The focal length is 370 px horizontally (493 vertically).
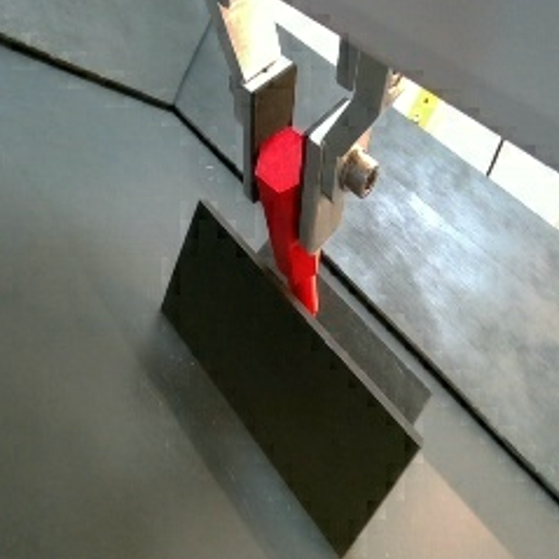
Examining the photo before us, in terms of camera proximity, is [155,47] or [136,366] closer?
[136,366]

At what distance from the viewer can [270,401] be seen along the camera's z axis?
0.507ft

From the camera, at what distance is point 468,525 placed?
0.208 m

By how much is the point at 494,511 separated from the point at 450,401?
0.311ft

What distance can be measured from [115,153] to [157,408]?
0.203 metres

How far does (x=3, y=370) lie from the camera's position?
0.379 ft

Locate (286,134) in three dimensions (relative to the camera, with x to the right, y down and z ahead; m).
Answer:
(0.003, -0.041, 0.139)

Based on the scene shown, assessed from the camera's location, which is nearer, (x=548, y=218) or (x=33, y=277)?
(x=33, y=277)

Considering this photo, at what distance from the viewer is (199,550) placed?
113mm

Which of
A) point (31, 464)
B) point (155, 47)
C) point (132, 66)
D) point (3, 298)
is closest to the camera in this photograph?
point (31, 464)

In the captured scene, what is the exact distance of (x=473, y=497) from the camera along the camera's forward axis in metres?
0.232

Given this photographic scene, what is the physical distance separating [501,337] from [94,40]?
47.0 cm

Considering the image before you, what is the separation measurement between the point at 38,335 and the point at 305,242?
103 millimetres

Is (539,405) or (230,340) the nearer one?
(230,340)

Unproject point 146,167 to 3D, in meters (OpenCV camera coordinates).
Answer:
(-0.113, -0.071, 0.304)

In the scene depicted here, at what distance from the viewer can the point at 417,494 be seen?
200 mm

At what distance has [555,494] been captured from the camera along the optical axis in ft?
0.995

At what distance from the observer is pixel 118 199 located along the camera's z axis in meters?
0.237

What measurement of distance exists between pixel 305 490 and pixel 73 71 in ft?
1.266

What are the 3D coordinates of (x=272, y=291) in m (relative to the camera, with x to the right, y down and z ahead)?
(-0.003, 0.004, 0.151)

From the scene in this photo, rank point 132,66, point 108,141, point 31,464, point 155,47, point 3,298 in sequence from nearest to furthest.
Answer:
point 31,464
point 3,298
point 108,141
point 132,66
point 155,47

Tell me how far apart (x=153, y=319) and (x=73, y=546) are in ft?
0.297

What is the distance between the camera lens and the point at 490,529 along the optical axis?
0.216m
